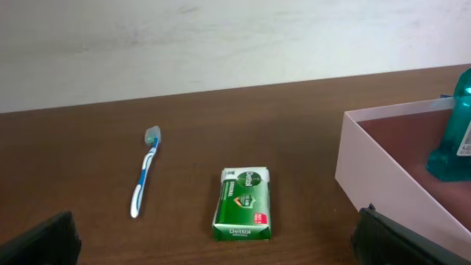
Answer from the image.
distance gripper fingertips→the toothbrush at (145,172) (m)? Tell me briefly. Close to 0.310 meters.
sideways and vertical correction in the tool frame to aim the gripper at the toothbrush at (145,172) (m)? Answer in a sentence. The in-plane displacement from the gripper axis to the toothbrush at (145,172) amounts to 0.098 meters to the left and 0.157 meters down.
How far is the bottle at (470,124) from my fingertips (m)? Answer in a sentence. The fingertips are 0.313 meters from the bottle at (470,124).
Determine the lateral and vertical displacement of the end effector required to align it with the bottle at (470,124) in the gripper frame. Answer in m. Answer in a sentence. Aligning the claw with the bottle at (470,124) in gripper coordinates takes 0.249 meters to the right and 0.051 meters down.
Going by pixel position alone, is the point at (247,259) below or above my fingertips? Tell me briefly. The point at (247,259) appears below the fingertips in the picture.
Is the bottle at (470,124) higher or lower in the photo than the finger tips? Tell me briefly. In the photo, the bottle at (470,124) appears higher than the finger tips.
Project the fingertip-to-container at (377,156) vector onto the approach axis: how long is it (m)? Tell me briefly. Approx. 0.147 meters.
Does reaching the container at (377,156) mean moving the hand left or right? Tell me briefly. From what I can see, right.
